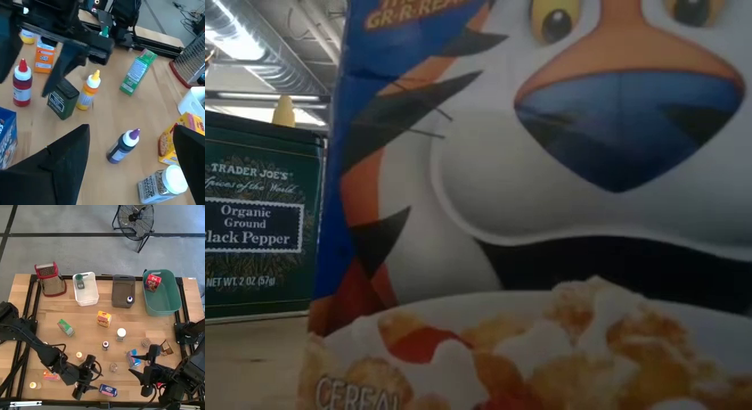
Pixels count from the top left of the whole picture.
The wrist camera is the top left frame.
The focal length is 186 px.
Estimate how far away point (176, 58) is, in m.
0.724
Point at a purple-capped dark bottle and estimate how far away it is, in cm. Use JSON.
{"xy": [123, 144], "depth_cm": 34.2}
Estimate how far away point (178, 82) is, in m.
0.690
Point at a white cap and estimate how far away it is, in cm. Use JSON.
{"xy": [22, 73], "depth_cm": 33.2}
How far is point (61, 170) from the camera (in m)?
0.065
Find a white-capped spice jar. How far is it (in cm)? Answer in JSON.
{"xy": [163, 183], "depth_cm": 31.0}
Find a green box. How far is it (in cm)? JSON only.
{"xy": [138, 71], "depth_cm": 47.8}
